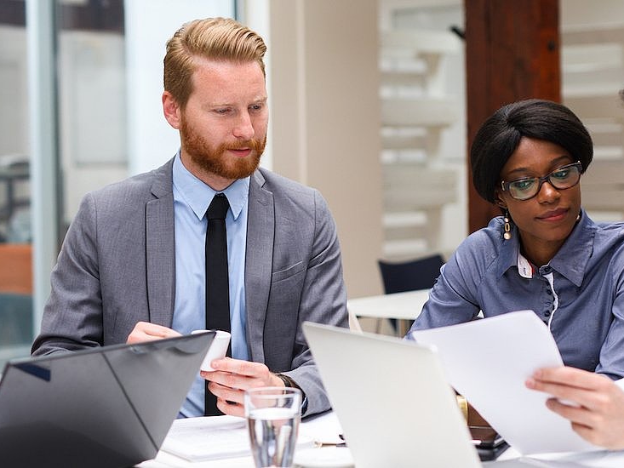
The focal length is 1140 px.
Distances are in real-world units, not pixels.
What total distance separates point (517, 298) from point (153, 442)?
1022mm

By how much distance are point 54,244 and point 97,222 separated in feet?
9.74

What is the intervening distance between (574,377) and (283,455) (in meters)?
0.43

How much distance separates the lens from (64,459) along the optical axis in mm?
1724

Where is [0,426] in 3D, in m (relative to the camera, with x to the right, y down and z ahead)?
(-0.43, 0.27, 1.60)

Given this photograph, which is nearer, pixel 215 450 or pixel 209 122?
pixel 215 450

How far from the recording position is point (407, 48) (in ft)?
23.5

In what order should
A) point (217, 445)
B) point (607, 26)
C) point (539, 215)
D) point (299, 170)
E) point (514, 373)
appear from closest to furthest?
point (514, 373) < point (217, 445) < point (539, 215) < point (299, 170) < point (607, 26)

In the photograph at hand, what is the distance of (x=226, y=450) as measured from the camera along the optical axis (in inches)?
74.3

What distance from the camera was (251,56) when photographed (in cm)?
248

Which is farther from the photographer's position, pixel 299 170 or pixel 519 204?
pixel 299 170

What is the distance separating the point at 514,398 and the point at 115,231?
1.10 meters

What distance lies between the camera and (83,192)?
5465mm

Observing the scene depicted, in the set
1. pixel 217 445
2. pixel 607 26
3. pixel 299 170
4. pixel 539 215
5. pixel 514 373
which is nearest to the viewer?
pixel 514 373

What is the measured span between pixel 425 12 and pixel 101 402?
7937 millimetres

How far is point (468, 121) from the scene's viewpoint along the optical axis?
5.68 m

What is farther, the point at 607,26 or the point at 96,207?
the point at 607,26

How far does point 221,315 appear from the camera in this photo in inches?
96.3

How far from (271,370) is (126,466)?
28.5 inches

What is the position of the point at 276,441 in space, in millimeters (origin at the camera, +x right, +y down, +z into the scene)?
(-51, 297, 1645)

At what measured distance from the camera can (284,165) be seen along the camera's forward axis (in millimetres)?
5633

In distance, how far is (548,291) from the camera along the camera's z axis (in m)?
2.49

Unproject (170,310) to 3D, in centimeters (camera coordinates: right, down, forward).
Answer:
(-30, 16, 244)
